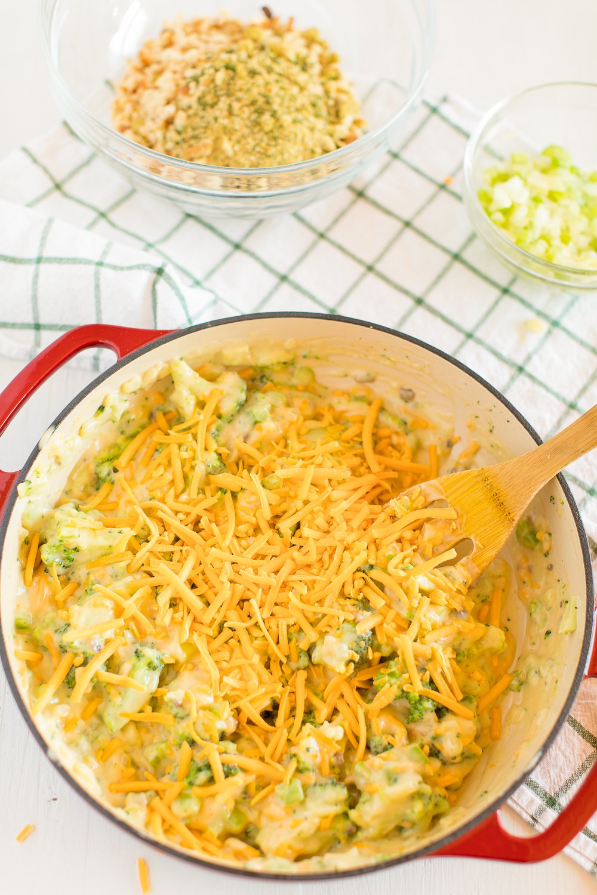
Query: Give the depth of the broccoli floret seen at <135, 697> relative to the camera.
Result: 0.582 m.
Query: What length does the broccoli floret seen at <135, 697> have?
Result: 0.046 m.
